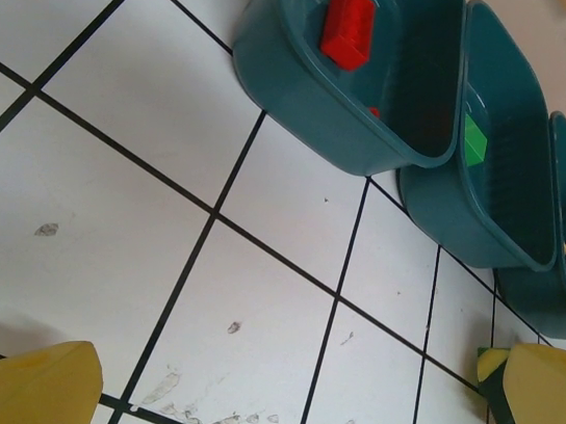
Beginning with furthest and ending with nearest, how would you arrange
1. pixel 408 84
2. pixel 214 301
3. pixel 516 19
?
pixel 516 19, pixel 408 84, pixel 214 301

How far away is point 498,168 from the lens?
1.432ft

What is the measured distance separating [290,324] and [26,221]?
143 millimetres

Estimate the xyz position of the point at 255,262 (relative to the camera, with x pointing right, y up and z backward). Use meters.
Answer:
(-0.015, -0.028, -0.233)

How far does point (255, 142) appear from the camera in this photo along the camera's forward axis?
253 mm

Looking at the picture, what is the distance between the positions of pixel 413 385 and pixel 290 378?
0.375ft

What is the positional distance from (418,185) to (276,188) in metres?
0.123

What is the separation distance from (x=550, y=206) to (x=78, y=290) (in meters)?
0.392

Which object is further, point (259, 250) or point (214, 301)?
point (259, 250)

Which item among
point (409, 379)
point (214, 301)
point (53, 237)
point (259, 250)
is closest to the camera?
point (53, 237)

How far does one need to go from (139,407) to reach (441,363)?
0.778 ft

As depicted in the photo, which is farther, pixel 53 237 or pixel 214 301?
pixel 214 301

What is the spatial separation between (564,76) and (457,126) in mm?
335

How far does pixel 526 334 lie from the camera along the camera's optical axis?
425 mm

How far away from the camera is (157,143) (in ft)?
0.698

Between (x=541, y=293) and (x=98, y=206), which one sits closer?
(x=98, y=206)

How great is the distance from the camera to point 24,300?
0.531 ft

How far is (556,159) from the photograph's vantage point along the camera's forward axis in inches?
15.64

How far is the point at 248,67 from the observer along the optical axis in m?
0.240

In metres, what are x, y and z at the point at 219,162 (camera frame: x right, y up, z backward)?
(-0.036, 0.028, -0.233)

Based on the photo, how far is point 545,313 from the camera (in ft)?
1.237

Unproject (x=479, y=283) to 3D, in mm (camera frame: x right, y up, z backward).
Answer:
(187, -68, -385)

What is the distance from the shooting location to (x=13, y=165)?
17.0 centimetres
